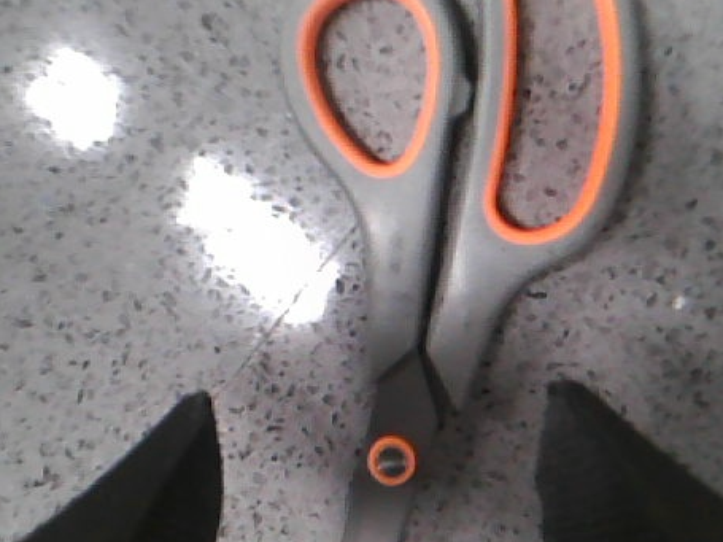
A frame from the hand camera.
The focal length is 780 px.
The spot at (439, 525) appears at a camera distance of 0.182 m.
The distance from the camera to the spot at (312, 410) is 0.184 m.
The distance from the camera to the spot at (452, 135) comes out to 0.174 m.
